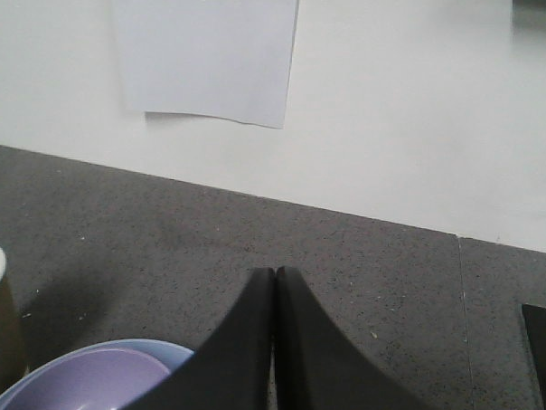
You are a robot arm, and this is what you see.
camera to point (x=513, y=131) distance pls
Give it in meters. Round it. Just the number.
0.49
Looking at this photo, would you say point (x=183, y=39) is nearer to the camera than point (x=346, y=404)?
No.
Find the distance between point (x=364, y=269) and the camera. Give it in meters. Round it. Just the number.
0.54
